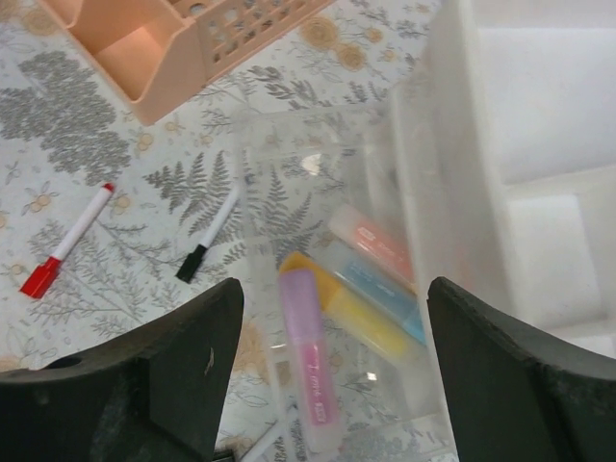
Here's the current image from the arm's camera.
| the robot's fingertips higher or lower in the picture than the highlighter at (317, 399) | Higher |
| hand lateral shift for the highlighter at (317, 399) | Left 1.2 cm |
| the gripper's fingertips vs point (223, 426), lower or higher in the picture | Higher |
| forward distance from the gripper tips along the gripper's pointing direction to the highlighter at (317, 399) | 0.7 cm |
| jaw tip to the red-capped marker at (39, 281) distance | 28.6 cm |
